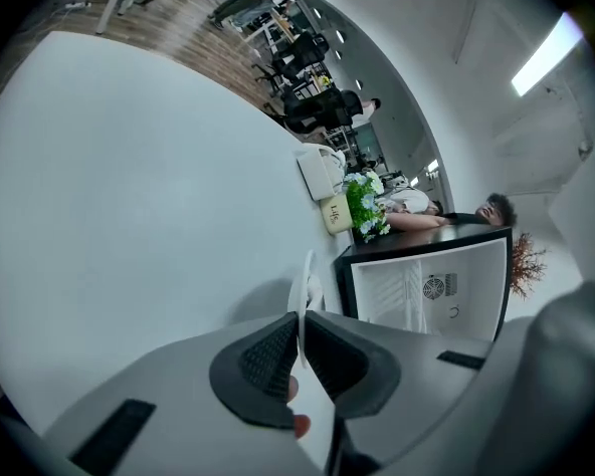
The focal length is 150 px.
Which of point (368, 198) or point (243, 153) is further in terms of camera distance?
point (368, 198)

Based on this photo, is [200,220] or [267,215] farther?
[267,215]

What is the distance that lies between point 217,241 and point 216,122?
16.7 cm

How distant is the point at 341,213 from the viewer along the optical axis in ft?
1.328

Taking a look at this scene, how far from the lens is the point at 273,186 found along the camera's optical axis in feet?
0.834

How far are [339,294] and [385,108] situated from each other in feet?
16.054

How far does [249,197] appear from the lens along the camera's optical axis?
20.2 cm

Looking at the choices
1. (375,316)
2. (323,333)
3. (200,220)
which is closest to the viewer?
(323,333)

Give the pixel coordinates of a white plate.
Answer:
(303, 278)

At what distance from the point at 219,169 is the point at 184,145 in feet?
0.162

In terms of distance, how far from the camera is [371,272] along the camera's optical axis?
21.52 inches

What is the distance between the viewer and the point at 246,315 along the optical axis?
0.523 ft

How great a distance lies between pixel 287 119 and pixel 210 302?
1.913 m

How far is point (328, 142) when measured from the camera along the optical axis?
12.782 ft

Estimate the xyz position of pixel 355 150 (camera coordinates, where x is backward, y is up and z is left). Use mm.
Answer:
(-3658, 2397, -1571)

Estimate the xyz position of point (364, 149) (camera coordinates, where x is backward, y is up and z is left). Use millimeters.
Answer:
(-3553, 2391, -1792)

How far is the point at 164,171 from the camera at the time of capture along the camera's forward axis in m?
0.108

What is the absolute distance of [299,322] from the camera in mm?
100
